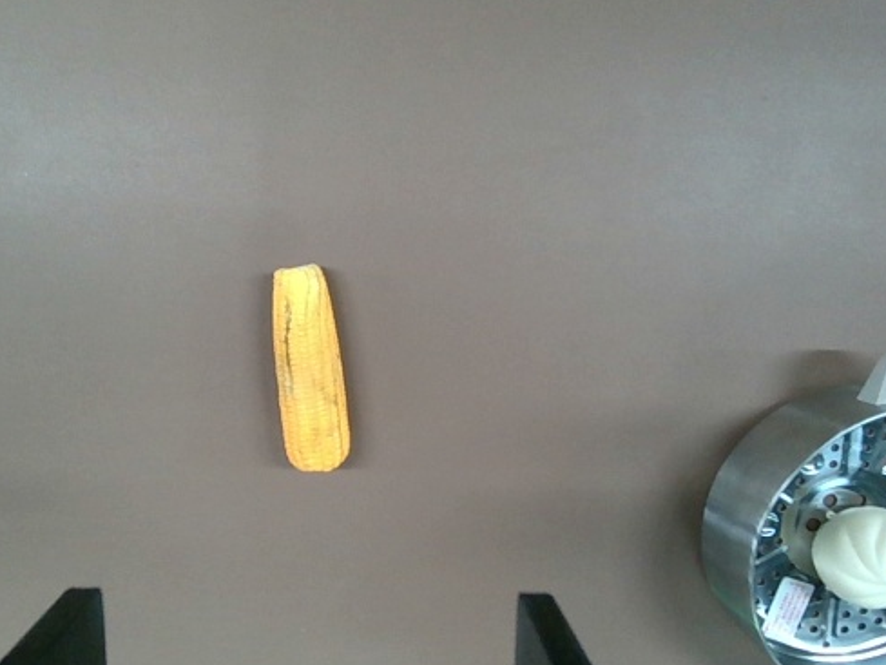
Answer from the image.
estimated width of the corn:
4.9 cm.
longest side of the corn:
15.0 cm.
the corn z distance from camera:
51.0 cm.
